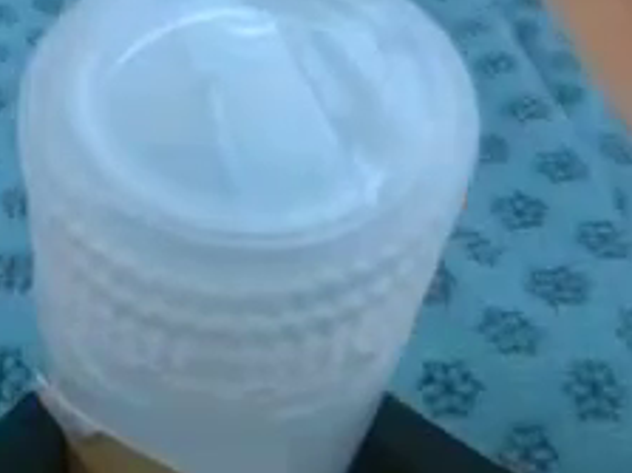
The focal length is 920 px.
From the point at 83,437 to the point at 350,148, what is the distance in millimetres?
37

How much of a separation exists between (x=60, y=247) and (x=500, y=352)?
9.6cm

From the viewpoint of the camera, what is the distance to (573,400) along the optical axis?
15.0cm

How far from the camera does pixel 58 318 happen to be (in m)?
0.075

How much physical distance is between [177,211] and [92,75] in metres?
0.014

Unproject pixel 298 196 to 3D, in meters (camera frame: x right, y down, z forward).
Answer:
(-0.001, -0.003, 0.066)

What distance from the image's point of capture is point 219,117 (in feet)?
0.226

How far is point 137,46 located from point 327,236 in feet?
0.072

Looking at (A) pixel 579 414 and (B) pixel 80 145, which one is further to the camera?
(A) pixel 579 414

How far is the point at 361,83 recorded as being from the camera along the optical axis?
72 millimetres

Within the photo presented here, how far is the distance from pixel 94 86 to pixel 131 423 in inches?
1.13

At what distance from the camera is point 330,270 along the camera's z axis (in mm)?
66

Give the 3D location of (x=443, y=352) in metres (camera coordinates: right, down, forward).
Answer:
(0.019, 0.018, 0.148)

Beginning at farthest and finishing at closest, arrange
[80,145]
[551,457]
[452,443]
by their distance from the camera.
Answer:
[551,457]
[452,443]
[80,145]

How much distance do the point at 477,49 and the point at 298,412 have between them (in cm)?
15.3

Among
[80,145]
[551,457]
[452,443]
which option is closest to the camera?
[80,145]

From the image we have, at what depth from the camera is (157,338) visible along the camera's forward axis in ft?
0.227

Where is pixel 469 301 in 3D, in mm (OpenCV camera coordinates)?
(23, 11, 155)

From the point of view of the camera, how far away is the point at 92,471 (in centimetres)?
8.6

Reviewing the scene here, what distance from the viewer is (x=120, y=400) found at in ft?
0.248

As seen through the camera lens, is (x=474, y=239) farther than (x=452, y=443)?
Yes

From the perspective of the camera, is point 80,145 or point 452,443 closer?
point 80,145

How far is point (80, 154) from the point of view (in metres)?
0.066
